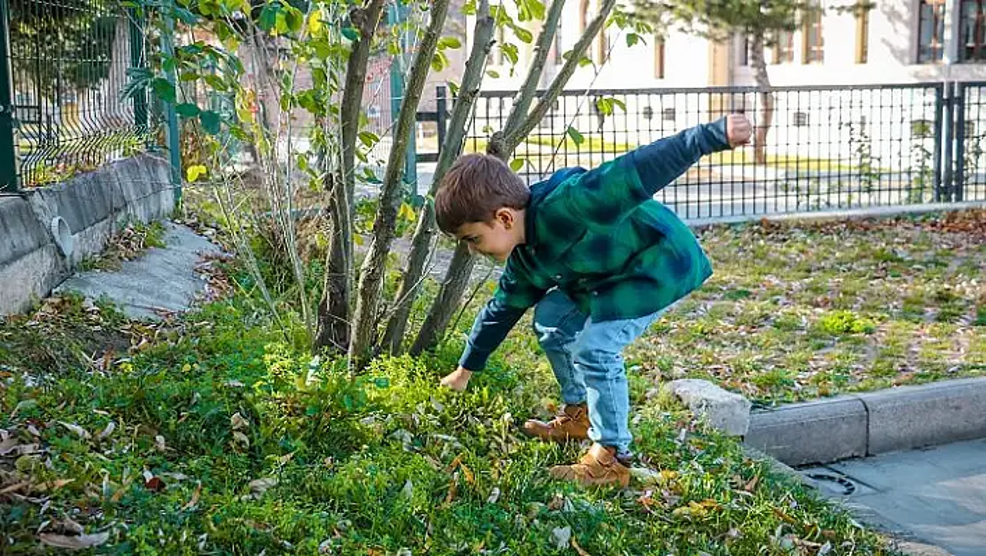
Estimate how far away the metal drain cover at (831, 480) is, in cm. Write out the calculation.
Endpoints: (804, 474), (855, 487)
Actual span ≈ 22.3 cm
Span in the image = √((855 - 804)² + (487 - 474)²) = 53 px
Focal length ≈ 1220 px
Distance from the camera = focal length · actual span / span in the image = 1220 · 22.3 / 53 = 513.3 cm
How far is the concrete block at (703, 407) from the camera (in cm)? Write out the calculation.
Endpoints: (665, 386), (749, 422)
Actual span ≈ 38.8 cm
Span in the image = √((749 - 665)² + (422 - 386)²) = 91 px
Distance from the camera = focal length · actual span / span in the image = 1220 · 38.8 / 91 = 520.2 cm
